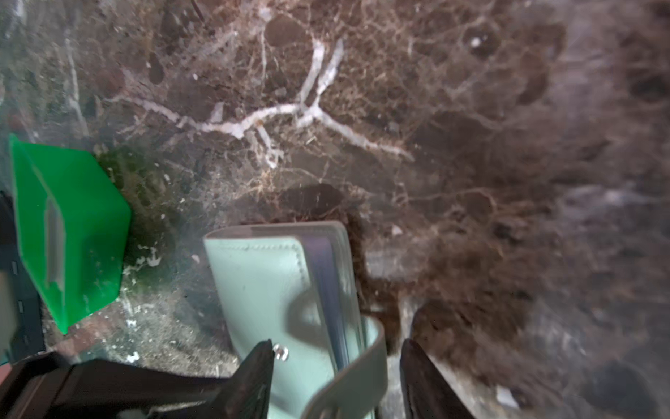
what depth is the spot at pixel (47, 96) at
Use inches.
9.2 inches

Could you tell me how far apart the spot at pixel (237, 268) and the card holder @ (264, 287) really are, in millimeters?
16 millimeters

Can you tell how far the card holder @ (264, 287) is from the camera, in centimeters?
10.3 centimeters

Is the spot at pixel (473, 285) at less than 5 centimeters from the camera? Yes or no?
no

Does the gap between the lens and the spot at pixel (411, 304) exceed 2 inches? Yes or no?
yes

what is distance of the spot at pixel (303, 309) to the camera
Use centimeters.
9.6 centimeters

